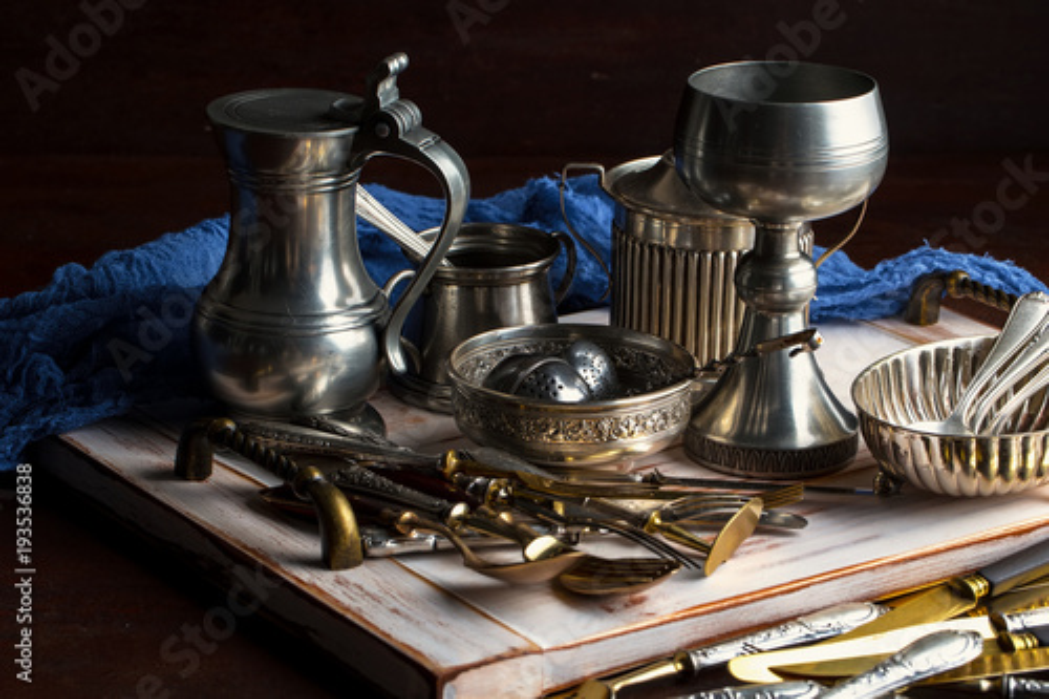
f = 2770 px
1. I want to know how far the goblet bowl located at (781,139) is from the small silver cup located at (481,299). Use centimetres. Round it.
approx. 21 centimetres
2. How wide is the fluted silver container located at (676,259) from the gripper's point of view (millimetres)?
approx. 101 millimetres
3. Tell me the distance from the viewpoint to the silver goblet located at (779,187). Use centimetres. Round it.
approx. 124 centimetres
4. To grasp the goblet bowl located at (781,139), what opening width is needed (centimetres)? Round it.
approx. 10 centimetres
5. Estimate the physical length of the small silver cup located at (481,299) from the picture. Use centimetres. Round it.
approx. 11 centimetres
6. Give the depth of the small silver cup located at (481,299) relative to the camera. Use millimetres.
approx. 1373 millimetres
